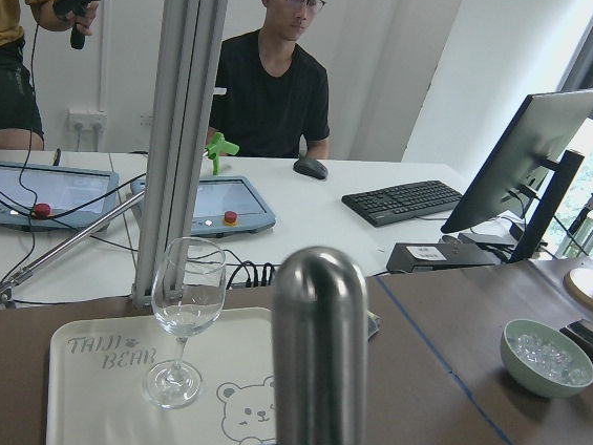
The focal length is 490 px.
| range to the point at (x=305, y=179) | 4.7 ft. |
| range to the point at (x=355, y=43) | 8.6 ft. |
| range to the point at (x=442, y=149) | 8.4 ft. |
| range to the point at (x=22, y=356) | 1.9 ft. |
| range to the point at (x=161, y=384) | 1.9 ft. |
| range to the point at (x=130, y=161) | 4.2 ft. |
